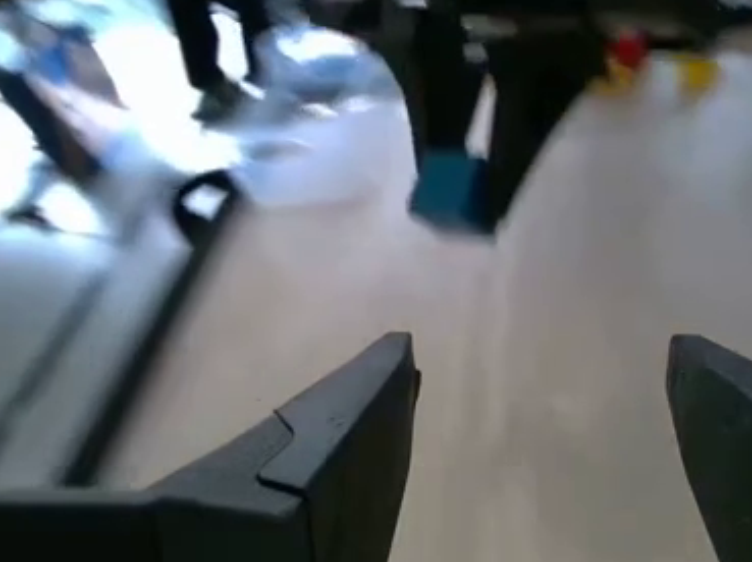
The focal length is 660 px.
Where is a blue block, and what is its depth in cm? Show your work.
Location: (445, 204)
Edges: (450, 151), (450, 231)
Span in pixels = 231 − 151 = 80 px
Actual span ≈ 3.4 cm
Distance = focal length × actual span / span in pixels = 660 × 3.4 / 80 = 28.1 cm
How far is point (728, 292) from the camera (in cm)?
40.2
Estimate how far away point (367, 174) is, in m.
0.58
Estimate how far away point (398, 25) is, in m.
0.29
